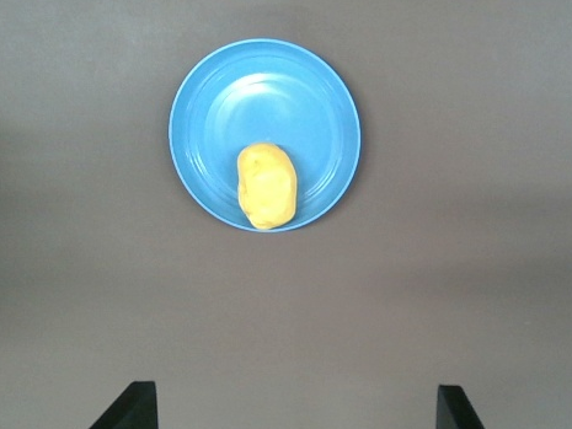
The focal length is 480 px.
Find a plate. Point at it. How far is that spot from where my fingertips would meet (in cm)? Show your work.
Where the fingertips would meet: at (301, 393), depth ≈ 16.4 cm
Plate: at (262, 90), depth ≈ 50.2 cm
Forward = object depth − fingertip depth = 50.2 − 16.4 = 33.8 cm
Right of the fingertips ≈ -6.3 cm
Down from the fingertips ≈ -19.8 cm
Distance = √(forward² + right² + down²) = √(33.8² + (-6.3)² + (-19.8)²) = 39.7 cm
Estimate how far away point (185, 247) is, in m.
0.55
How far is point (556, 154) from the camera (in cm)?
51.9
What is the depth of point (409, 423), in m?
0.60
